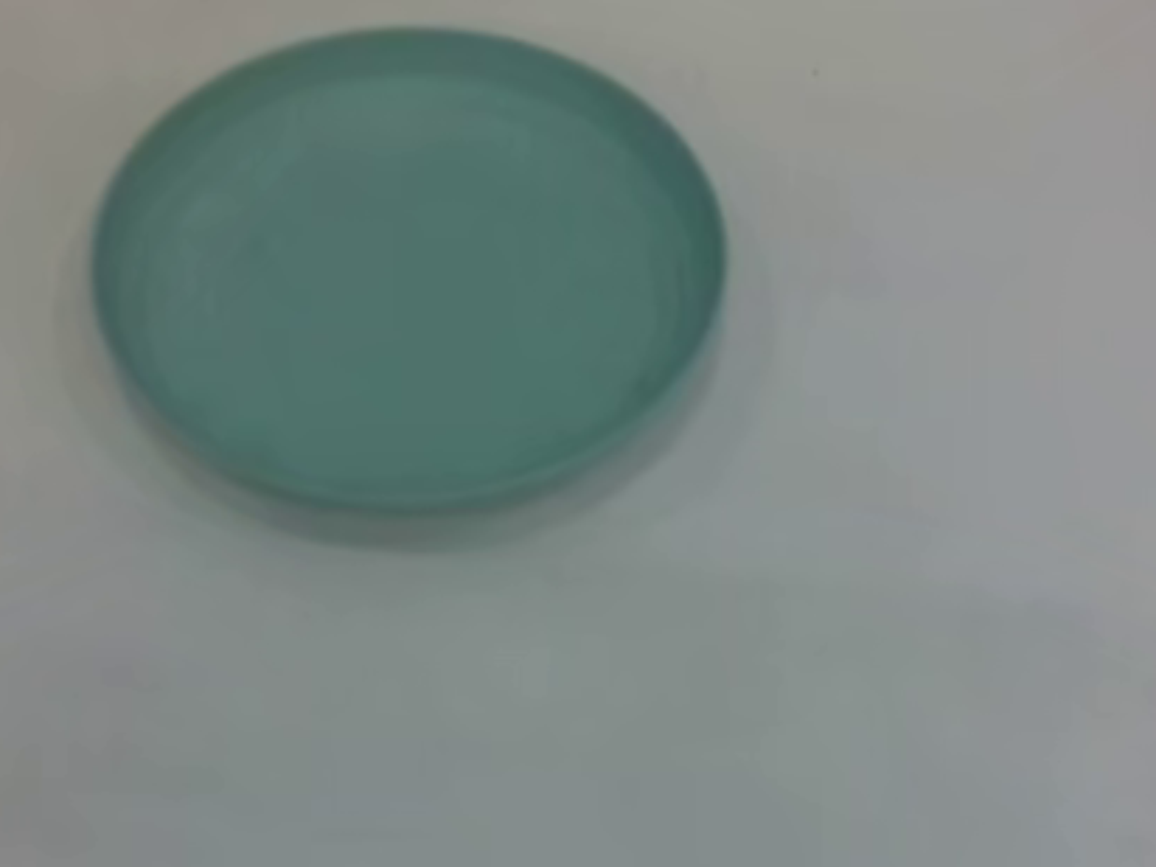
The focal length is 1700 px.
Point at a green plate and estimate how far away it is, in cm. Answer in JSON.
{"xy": [408, 270], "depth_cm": 55.5}
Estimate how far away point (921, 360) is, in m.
0.547
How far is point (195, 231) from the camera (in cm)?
55.9
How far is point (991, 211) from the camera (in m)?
0.579
